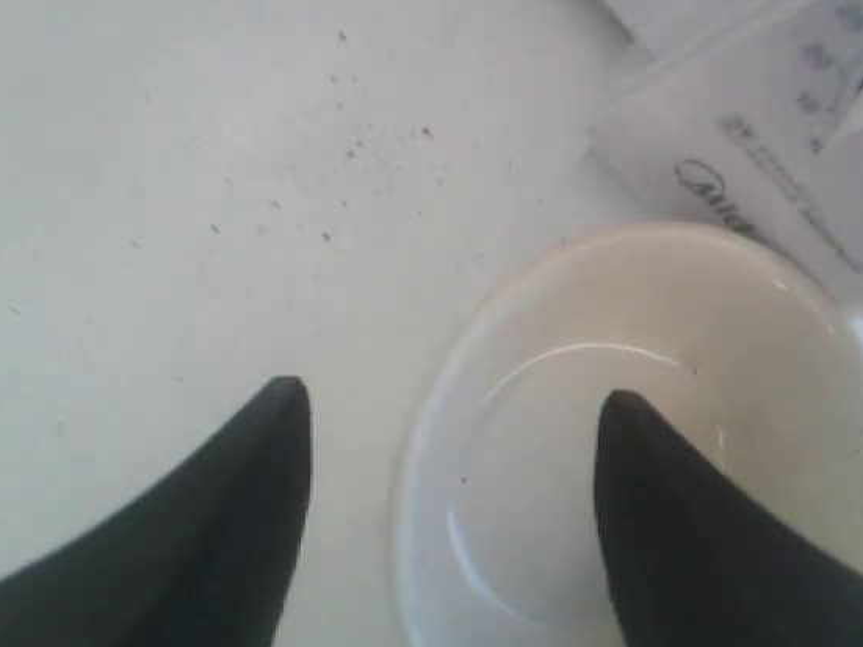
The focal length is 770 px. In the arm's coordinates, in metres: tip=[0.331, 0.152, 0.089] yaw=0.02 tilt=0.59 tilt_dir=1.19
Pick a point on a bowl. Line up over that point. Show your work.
Bowl: pixel (752, 348)
Spot straight below the gripper: (386, 455)
Gap right in the picture: about 0.087 m
Gap up in the picture: about 0.029 m
Picture right, in the arm's axes = (cos(yaw), sin(yaw)) = (cos(0.02), sin(0.02)) = (1.000, 0.020)
Picture up, in the arm's axes = (-sin(yaw), cos(yaw)) = (-0.020, 1.000)
Move = gap right * picture right + gap up * picture up = 0.087 * (1.000, 0.020) + 0.029 * (-0.020, 1.000) = (0.086, 0.031) m
New position = tip + move = (0.331, 0.152) + (0.086, 0.031) = (0.417, 0.183) m
Length of the move = sqrt(0.086^2 + 0.031^2) = 0.091 m
Already lined up (within 0.02 m)? 0.091 >= 0.02, so no
